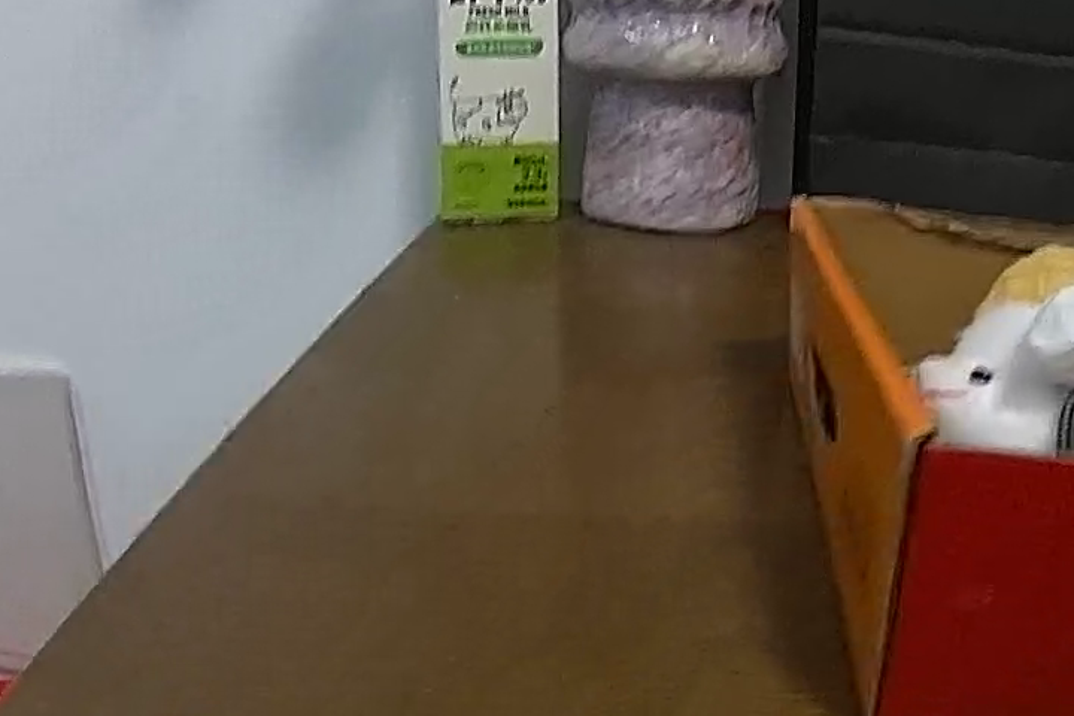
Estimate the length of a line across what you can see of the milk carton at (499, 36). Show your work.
Physical size ≈ 7.1 cm
Edges: (439, 36), (559, 36)
Size in the image = 559 - 439 = 120 px
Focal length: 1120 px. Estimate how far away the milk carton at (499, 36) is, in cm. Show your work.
Distance = focal length * physical size / size in the image = 1120 * 7.1 / 120 = 66.3 cm
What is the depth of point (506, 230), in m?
0.648
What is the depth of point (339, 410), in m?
0.405
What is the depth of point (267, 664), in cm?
26.1
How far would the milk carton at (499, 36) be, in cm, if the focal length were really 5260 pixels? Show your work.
Distance = focal length * physical size / size in the image = 5260 * 7.1 / 120 = 311.2 cm
